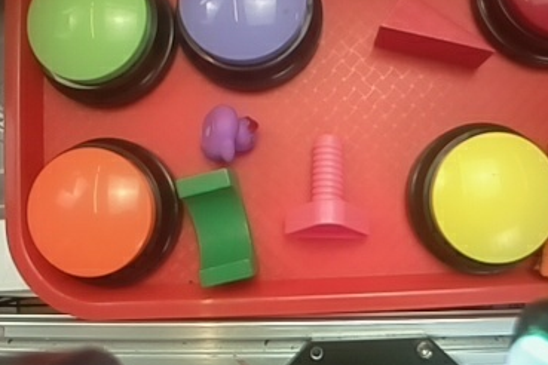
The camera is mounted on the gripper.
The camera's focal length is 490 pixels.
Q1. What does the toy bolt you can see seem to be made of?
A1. It seems to be made of plastic.

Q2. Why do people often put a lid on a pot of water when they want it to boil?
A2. A lid traps heat, so the water boils faster.

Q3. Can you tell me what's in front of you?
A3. I see a red tray holding several colourful round buttons, a pink toy bolt, a green arch block, a small purple duck-like toy and a red wedge-shaped block.

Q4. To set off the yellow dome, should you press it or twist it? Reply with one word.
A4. Press

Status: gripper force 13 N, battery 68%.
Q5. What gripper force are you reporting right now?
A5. My gripper force is 13 N.

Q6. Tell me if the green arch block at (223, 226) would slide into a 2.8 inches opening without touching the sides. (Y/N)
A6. Y

